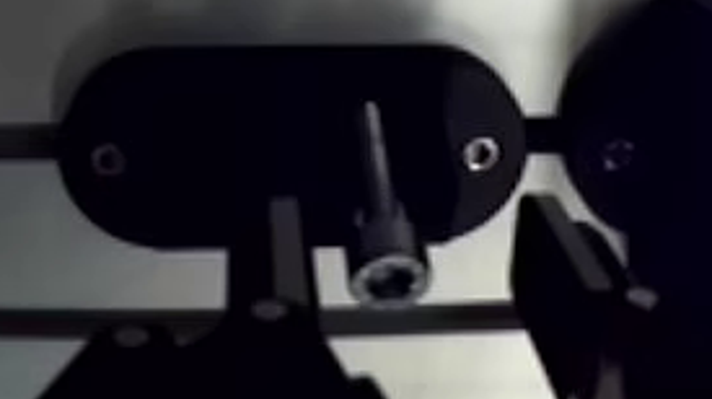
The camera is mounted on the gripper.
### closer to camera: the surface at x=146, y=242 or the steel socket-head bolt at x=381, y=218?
Between the steel socket-head bolt at x=381, y=218 and the surface at x=146, y=242, the nearer to the camera turns out to be the steel socket-head bolt at x=381, y=218.

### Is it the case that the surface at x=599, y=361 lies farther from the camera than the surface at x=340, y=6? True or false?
false

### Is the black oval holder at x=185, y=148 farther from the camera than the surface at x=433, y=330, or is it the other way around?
In this photo, of the black oval holder at x=185, y=148 and the surface at x=433, y=330, the more distant one is the surface at x=433, y=330.

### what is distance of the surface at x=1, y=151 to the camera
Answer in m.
The range from the camera to the surface at x=1, y=151 is 0.224 m.

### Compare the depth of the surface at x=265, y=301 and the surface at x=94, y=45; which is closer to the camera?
Comparing how far the surface at x=265, y=301 and the surface at x=94, y=45 are from the camera, the nearer is the surface at x=265, y=301.

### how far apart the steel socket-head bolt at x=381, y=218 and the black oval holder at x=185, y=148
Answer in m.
Straight-line distance, the steel socket-head bolt at x=381, y=218 to the black oval holder at x=185, y=148: 0.051 m.

